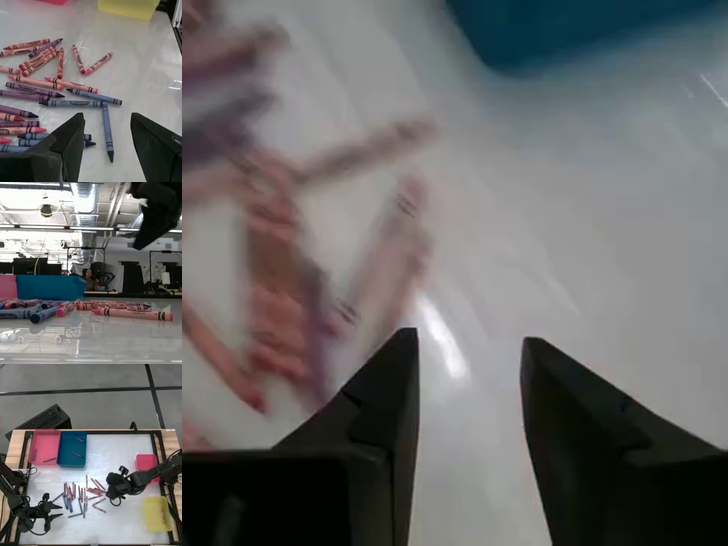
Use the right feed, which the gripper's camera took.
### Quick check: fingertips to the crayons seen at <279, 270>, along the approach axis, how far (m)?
Approximately 0.122 m.

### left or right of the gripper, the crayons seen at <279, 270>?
Left, as far as I can tell.

